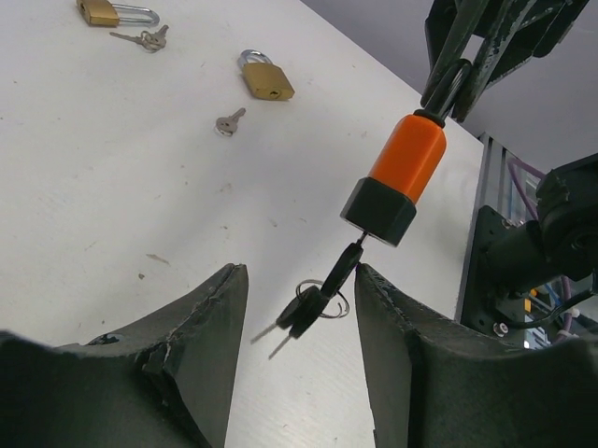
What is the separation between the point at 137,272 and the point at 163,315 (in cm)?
16.1

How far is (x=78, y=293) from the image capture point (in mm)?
212

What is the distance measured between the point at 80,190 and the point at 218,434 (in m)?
0.21

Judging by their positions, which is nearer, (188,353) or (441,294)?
(188,353)

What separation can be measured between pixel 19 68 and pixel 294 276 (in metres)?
0.26

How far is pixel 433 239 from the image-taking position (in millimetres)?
389

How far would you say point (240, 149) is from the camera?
33.4 cm

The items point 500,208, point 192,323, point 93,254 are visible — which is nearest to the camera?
point 192,323

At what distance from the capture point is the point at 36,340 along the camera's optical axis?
0.19 m

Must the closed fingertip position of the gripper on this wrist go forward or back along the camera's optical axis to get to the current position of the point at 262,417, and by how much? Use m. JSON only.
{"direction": "forward", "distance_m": 0.071}

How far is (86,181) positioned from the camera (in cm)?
25.1

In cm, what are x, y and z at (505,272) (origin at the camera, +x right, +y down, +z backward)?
(21.2, 4.6, -37.3)

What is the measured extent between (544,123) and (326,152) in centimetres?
41.5

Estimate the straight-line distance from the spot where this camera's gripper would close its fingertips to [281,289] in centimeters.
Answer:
12.9

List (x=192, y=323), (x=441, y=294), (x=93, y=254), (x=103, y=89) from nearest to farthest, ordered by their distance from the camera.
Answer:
1. (x=192, y=323)
2. (x=93, y=254)
3. (x=103, y=89)
4. (x=441, y=294)

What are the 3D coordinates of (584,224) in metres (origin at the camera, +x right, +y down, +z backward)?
(0.237, -0.003, -0.302)

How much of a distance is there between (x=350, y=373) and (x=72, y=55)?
0.34 metres

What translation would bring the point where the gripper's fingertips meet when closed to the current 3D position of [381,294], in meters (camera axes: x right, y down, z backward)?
(0.024, 0.001, 0.043)

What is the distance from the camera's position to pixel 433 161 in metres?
0.12

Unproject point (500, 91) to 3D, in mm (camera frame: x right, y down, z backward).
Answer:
(316, -214, -571)

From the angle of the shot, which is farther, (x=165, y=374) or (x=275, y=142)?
(x=275, y=142)

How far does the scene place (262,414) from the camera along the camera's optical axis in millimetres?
221

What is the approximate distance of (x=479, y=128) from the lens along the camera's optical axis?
0.62 m

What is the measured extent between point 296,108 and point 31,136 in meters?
0.25

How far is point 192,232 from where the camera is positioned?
26.7cm

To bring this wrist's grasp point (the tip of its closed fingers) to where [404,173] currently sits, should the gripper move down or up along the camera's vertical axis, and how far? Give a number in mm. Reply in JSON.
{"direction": "up", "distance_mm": 35}

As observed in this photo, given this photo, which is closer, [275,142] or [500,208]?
[275,142]
